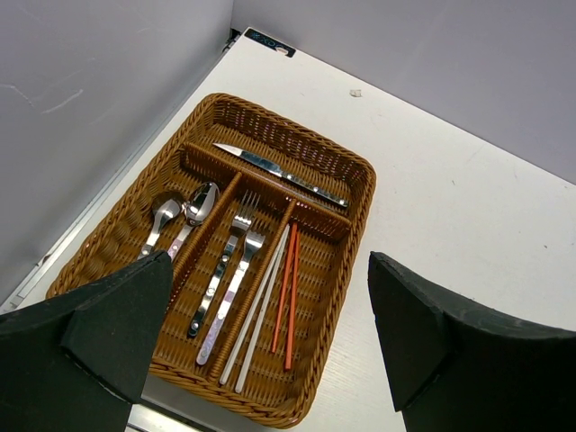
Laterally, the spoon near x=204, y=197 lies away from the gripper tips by 10.1 cm left.
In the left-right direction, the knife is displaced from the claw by 3.9 cm left.
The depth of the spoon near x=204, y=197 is 48.5 cm.
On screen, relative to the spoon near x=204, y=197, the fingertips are lower.
